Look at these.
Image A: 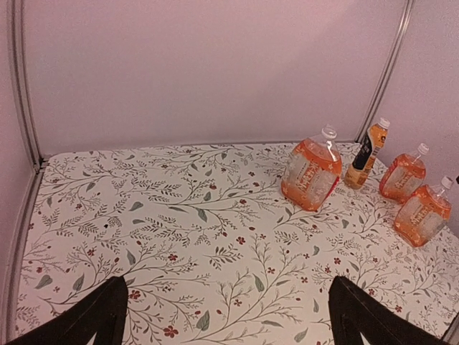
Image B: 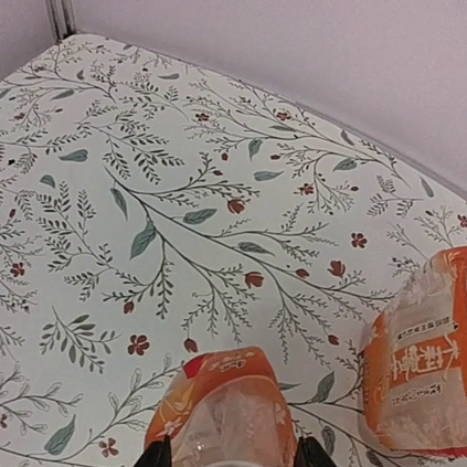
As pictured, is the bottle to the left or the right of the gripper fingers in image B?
right
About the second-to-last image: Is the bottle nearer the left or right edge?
right
